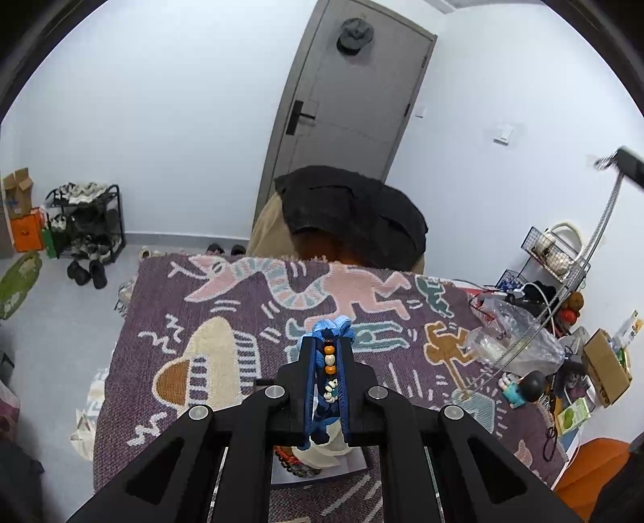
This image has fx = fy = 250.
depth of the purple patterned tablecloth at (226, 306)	38 cm
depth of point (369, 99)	131 cm
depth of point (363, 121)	141 cm
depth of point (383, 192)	72 cm
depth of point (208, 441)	6 cm
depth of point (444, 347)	44 cm
